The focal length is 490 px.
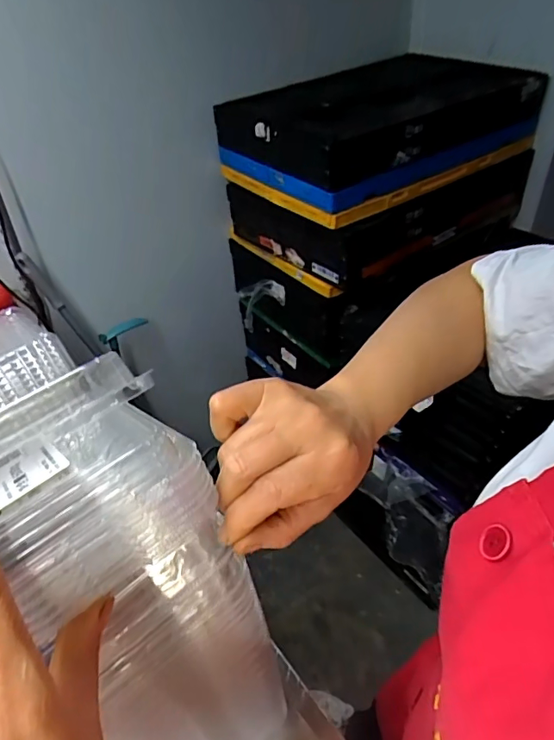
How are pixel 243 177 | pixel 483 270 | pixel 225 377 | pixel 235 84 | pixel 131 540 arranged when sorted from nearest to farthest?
pixel 131 540
pixel 483 270
pixel 235 84
pixel 243 177
pixel 225 377

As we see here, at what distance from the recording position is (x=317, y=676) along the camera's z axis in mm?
1066

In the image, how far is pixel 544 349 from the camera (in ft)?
1.106

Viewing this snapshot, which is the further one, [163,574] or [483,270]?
[483,270]

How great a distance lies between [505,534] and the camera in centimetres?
25.2

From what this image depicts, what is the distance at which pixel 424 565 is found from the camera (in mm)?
1067

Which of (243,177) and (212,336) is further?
(212,336)

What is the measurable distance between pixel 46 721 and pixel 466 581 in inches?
8.25

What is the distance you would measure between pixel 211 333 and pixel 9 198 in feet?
1.741

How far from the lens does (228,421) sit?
0.263 metres

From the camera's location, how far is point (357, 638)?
1116mm

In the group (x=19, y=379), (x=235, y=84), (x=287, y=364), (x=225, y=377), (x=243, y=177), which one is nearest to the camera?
(x=19, y=379)

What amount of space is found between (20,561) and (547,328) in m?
0.334

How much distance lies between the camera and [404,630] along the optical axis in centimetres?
111.9

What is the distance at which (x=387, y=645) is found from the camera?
1.105m

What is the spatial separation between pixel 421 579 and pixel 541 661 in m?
0.980

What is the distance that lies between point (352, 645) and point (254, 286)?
0.851 m

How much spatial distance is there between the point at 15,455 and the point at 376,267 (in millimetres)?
798

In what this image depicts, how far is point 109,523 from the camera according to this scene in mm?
227

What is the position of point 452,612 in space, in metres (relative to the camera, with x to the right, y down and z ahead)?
(0.095, 0.131, 0.262)

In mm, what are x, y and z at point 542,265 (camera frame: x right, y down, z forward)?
(178, -70, 344)

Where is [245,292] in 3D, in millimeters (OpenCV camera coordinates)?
(-71, -171, 1121)

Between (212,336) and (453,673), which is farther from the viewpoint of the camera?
(212,336)
